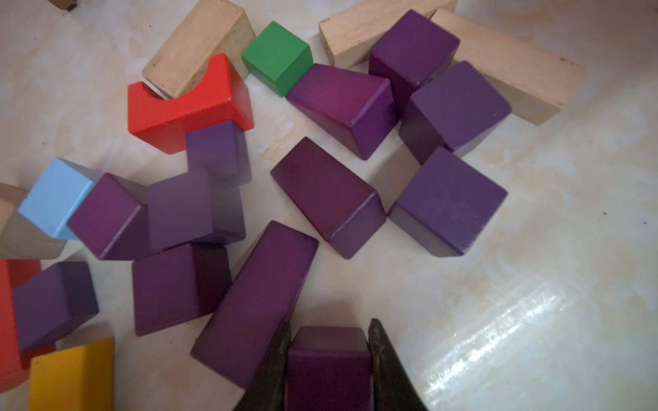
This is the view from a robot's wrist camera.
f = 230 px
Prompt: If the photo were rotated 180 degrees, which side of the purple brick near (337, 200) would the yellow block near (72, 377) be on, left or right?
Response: right

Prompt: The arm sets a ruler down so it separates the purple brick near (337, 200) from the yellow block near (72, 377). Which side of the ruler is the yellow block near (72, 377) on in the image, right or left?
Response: left

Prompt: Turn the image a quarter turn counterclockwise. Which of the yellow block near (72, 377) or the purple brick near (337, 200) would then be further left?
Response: the purple brick

